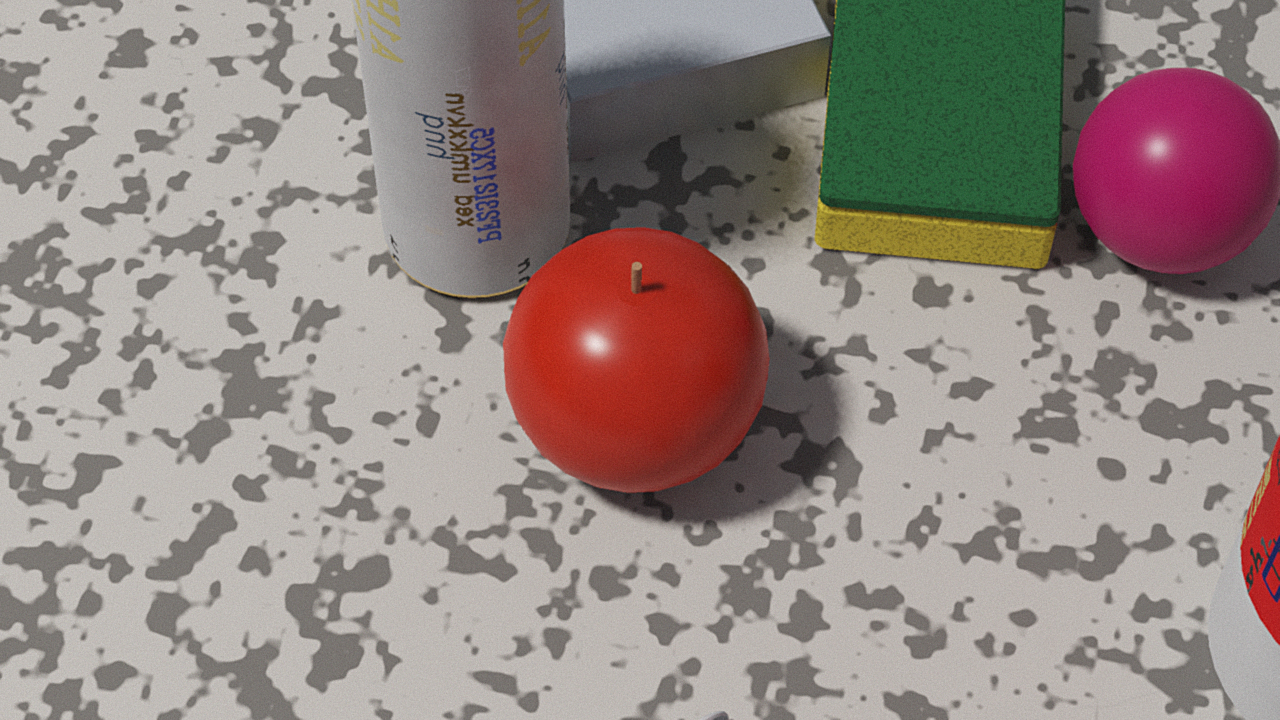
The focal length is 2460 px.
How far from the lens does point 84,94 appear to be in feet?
2.39

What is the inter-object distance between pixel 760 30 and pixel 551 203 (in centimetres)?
8.7

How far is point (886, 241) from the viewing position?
690mm

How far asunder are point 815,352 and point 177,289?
0.18 meters

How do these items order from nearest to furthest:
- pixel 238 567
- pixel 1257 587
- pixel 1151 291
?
pixel 1257 587 < pixel 238 567 < pixel 1151 291

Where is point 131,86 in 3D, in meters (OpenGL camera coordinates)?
(-0.151, 0.081, -0.729)

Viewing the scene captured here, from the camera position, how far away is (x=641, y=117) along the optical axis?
707 mm

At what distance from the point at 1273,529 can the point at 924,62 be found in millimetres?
193

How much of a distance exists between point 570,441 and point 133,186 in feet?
0.57

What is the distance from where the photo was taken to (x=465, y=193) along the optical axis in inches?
25.34

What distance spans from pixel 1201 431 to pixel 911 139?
11.3cm

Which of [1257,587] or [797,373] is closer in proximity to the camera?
[1257,587]

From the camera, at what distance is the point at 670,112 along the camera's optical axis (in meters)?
0.71

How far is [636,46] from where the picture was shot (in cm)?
70.1

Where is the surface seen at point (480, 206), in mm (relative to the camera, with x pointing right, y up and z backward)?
(-42, 40, -649)

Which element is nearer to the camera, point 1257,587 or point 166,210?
point 1257,587

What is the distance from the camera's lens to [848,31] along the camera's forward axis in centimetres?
70.8

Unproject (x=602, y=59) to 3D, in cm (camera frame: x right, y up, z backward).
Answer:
(-1.1, 8.5, -69.9)

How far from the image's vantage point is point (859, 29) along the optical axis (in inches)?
27.89

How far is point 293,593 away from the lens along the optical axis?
637 mm

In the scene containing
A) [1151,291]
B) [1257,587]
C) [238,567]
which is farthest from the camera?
[1151,291]

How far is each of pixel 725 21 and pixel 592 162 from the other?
0.06 meters
